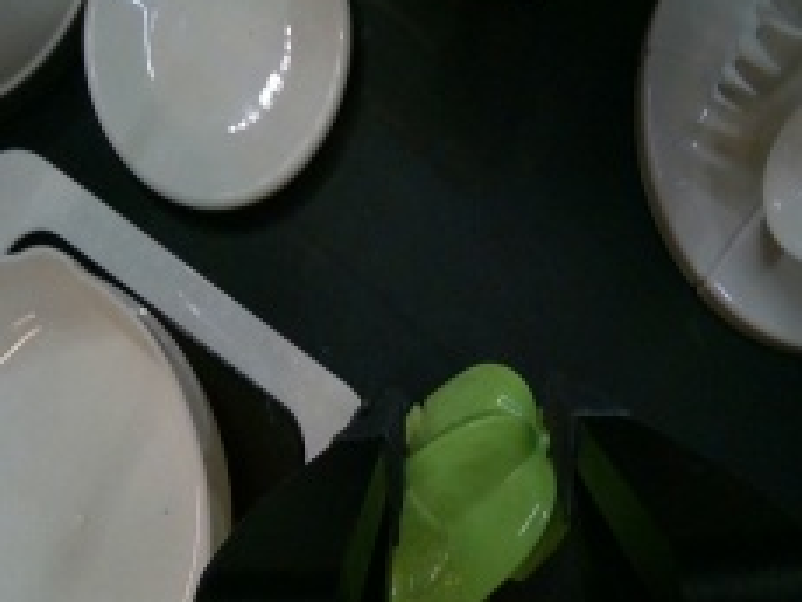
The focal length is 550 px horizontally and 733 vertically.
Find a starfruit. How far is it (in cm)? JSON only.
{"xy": [464, 502], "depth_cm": 13.8}
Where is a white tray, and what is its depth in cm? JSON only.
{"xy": [103, 425], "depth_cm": 18.8}
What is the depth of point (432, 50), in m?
0.214
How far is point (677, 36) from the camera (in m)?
0.197
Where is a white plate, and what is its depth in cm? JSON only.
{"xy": [215, 40], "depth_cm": 21.1}
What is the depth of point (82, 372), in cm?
18.8
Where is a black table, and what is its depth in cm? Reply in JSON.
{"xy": [485, 232], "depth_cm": 20.8}
